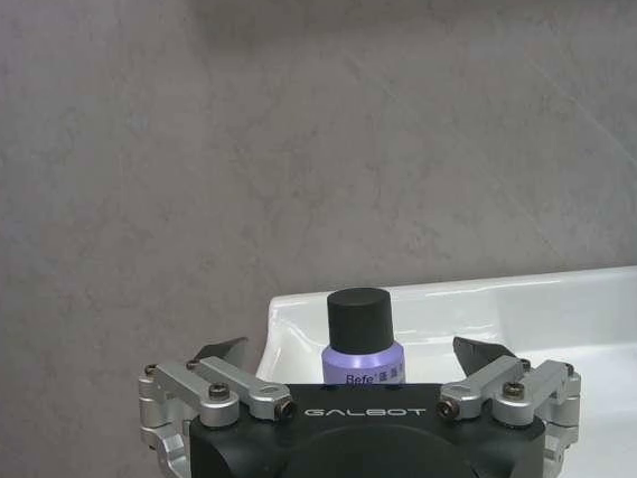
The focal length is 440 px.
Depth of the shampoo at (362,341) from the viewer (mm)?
220 millimeters.
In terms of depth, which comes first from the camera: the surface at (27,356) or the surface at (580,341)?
The surface at (580,341).
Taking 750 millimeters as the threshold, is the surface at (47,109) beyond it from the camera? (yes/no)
No.
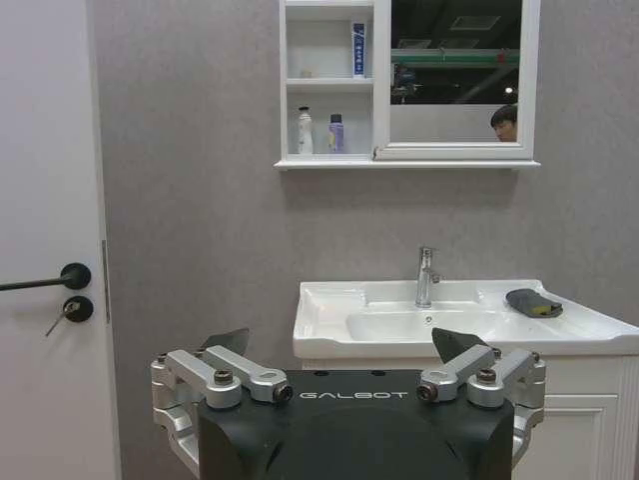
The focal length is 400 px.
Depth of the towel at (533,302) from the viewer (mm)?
1134 millimeters.
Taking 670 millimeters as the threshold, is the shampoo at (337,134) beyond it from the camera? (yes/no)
Yes.
